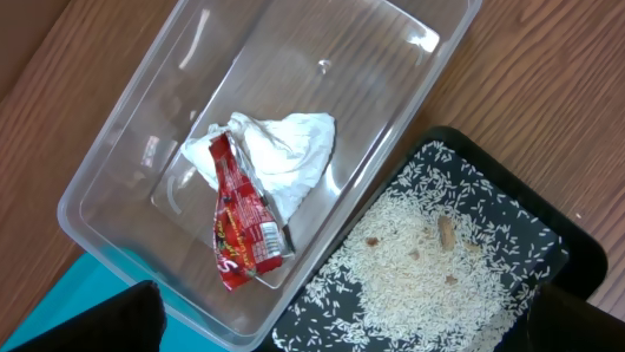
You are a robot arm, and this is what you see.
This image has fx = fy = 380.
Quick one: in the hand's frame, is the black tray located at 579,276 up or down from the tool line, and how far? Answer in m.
For the arm to point straight at the black tray located at 579,276, its up/down shift in the end effector's frame is 0.151 m down.
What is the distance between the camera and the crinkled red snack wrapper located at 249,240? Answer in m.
It's 0.342 m away.
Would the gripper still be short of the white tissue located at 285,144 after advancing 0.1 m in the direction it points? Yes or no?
Yes
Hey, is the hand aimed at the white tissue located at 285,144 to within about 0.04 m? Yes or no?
No
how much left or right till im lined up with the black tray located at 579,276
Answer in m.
Should be 0.198 m to the right.
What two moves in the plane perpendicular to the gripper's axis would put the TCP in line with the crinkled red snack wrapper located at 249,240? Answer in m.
It's 0.086 m to the left and 0.134 m down in the gripper's frame.
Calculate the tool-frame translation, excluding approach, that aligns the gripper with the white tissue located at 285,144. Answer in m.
The alignment correction needed for the white tissue located at 285,144 in the gripper's own frame is 0.055 m to the left and 0.058 m down.
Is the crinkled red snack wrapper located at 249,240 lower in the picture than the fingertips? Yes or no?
No.
